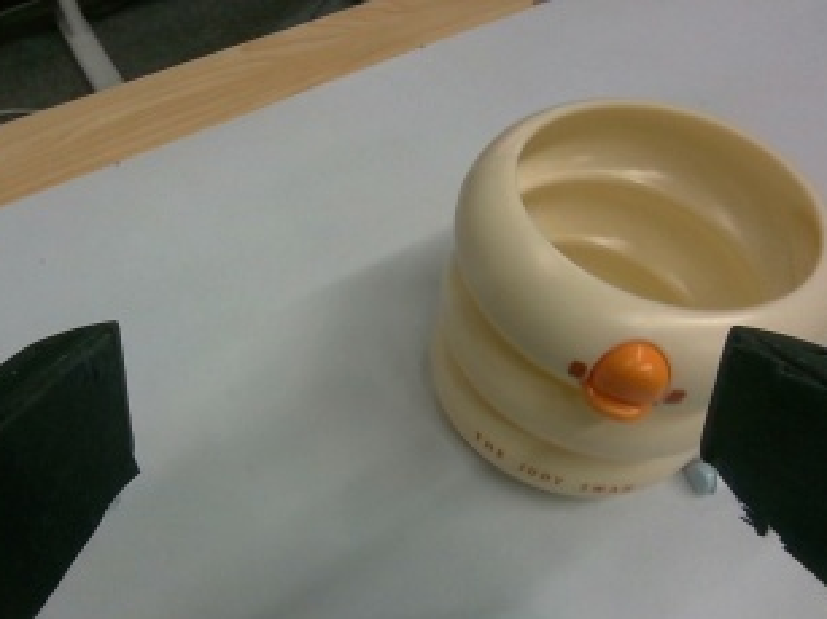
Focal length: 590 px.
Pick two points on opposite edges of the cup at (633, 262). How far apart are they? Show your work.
Actual size ~ 12.4 cm
Edge pixels: (451, 419), (768, 148)
Size in pixels = sqrt((768 - 451)**2 + (419 - 148)**2) = 417 px
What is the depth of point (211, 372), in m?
0.23
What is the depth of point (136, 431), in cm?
21.8
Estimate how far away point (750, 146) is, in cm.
16.5
